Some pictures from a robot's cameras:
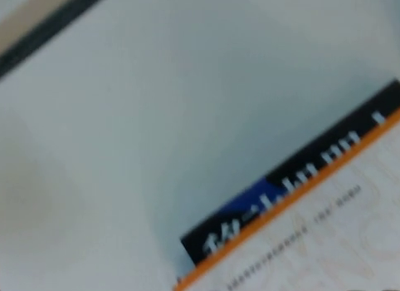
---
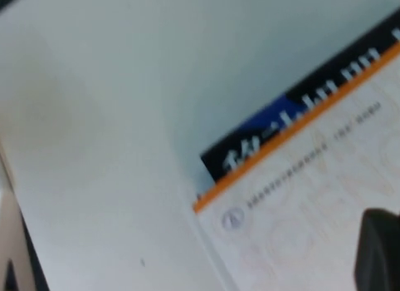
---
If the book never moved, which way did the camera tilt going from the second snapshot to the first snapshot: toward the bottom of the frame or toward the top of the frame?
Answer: toward the top of the frame
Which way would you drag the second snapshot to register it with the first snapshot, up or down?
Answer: down
